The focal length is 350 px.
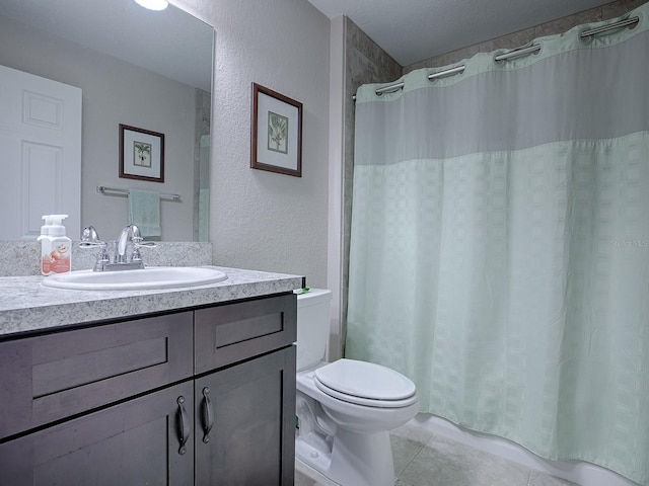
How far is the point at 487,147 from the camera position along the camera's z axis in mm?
1735

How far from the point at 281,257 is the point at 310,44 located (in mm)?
1236

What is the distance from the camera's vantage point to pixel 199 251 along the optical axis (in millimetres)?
1474

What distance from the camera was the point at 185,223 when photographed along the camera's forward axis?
1.44m

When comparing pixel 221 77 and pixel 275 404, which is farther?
pixel 221 77

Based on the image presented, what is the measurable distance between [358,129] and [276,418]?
5.54 ft

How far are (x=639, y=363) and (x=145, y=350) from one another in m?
1.77

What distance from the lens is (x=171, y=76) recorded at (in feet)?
4.62

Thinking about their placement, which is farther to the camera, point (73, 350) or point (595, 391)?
point (595, 391)

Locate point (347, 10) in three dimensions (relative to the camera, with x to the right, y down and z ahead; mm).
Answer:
(132, -1348, 2051)

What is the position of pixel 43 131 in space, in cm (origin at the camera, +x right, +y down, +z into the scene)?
(-87, -35, 109)

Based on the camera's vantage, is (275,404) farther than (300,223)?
No

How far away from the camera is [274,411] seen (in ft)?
3.47

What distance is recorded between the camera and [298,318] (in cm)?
159

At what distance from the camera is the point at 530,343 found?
162 centimetres

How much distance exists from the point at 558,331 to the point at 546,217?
504mm

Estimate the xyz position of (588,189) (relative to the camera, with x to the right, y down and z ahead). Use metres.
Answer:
(1.14, -0.23, 1.52)

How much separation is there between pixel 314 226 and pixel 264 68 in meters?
0.87

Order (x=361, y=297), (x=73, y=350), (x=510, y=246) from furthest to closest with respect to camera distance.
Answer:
1. (x=361, y=297)
2. (x=510, y=246)
3. (x=73, y=350)

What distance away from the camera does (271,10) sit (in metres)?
1.77

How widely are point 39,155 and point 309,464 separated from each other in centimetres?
162

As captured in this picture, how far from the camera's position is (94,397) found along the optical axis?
0.70 metres

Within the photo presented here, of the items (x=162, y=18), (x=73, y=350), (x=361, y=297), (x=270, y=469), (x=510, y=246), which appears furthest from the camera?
(x=361, y=297)
